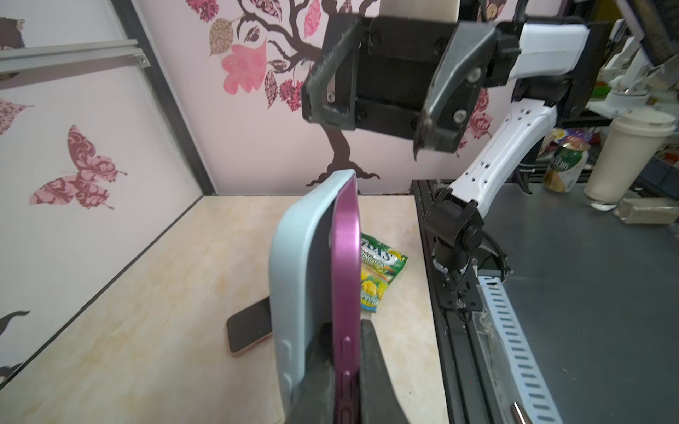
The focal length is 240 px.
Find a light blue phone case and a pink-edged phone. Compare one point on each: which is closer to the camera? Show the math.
Light blue phone case: pixel (297, 257), depth: about 6.2 cm
Pink-edged phone: pixel (249, 327), depth: about 41.6 cm
Comparison: 6.2 < 41.6
Closer to the camera: light blue phone case
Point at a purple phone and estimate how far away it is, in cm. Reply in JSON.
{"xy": [347, 257], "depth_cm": 6.0}
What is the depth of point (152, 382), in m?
0.373
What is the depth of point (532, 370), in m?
0.330
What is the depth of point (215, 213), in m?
0.728
